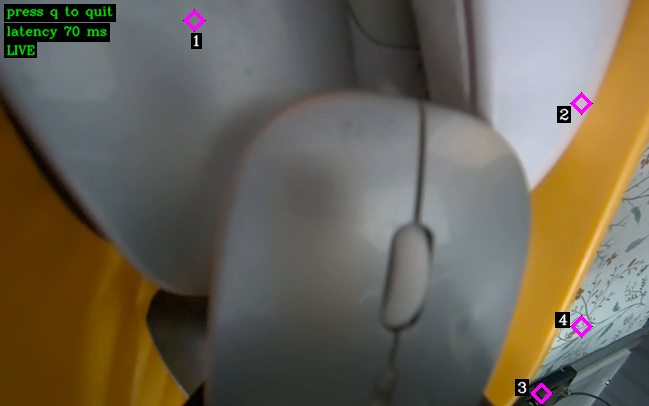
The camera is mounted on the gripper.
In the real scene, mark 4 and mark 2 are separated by 0.379 m, point to point.
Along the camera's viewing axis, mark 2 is 0.060 m out.
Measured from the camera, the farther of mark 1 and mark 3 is mark 3.
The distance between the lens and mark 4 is 0.308 m.
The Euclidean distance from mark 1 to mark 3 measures 0.482 m.
